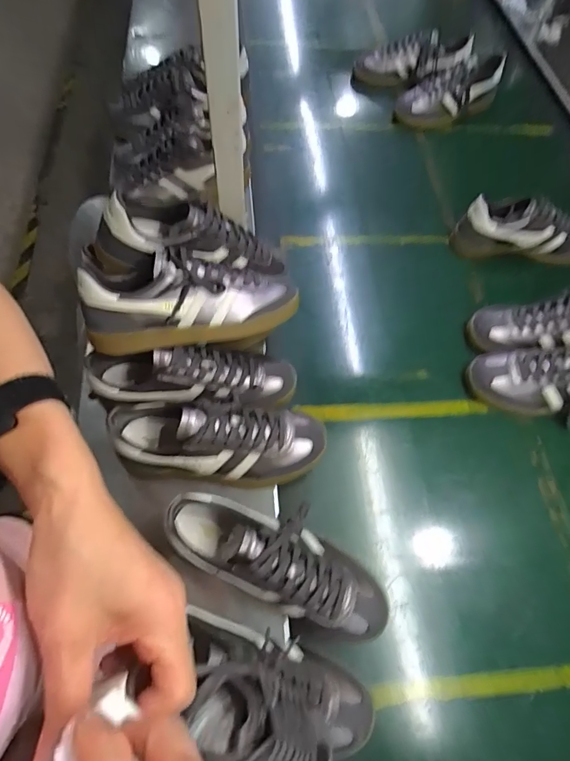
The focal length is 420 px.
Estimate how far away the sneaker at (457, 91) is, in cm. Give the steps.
Opposite edges: (394, 119), (505, 66)
Real size across the view ≈ 28.5 cm
Size in the image = √((505 - 394)² + (119 - 66)²) = 123 px
Depth = focal length × real size / size in the image = 420 × 28.5 / 123 = 97.3 cm
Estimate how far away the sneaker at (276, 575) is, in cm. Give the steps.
Opposite edges: (177, 496), (382, 632)
Real size across the view ≈ 27.0 cm
Size in the image = √((382 - 177)² + (632 - 496)²) = 246 px
Depth = focal length × real size / size in the image = 420 × 27.0 / 246 = 46.1 cm
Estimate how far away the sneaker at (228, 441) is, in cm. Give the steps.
Opposite edges: (107, 428), (326, 445)
Real size across the view ≈ 27.3 cm
Size in the image = √((326 - 107)² + (445 - 428)²) = 220 px
Depth = focal length × real size / size in the image = 420 × 27.3 / 220 = 52.1 cm
